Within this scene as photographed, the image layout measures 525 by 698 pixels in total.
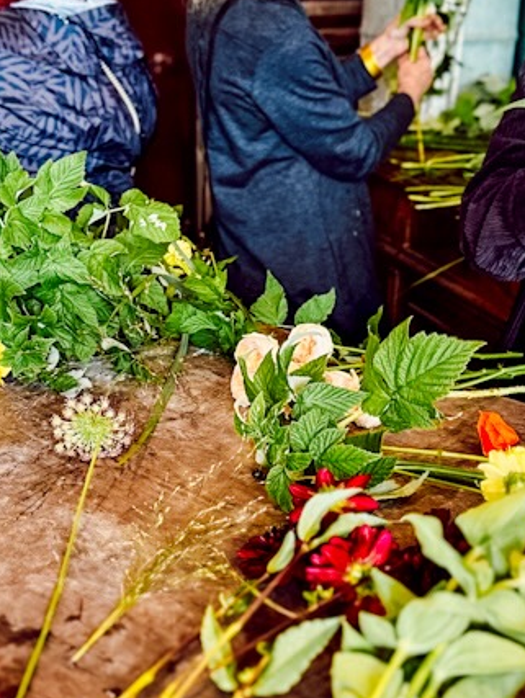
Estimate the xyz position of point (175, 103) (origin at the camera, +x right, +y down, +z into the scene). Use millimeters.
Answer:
(-322, -908, 4450)

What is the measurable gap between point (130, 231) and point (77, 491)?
1.31 feet

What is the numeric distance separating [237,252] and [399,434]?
55.3 inches

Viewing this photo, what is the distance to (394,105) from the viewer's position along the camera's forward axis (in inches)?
103

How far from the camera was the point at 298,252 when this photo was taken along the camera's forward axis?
8.63 ft

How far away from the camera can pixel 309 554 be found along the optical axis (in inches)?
41.7

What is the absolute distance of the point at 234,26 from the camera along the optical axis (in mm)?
2434

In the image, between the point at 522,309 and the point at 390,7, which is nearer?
the point at 522,309

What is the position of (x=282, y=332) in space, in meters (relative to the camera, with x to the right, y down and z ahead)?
(0.03, -0.02, 1.67)

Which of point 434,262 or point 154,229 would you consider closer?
point 154,229

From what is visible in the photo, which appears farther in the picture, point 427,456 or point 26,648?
point 427,456

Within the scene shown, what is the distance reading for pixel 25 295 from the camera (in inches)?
59.7

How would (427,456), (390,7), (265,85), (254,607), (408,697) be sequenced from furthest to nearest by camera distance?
(390,7)
(265,85)
(427,456)
(254,607)
(408,697)

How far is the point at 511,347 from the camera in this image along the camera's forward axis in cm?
191

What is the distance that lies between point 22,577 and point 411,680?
408 millimetres

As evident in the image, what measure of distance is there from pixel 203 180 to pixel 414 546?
8.81ft

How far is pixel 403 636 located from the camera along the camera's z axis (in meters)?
0.85

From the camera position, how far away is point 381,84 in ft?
10.2

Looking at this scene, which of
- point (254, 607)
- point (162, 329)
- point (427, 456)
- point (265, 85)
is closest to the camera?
point (254, 607)

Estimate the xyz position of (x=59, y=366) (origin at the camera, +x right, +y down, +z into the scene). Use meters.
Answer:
(-0.26, 0.02, 1.55)

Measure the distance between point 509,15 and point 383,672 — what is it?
2.49 m

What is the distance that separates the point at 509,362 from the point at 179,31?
275 cm

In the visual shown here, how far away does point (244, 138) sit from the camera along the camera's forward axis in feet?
8.36
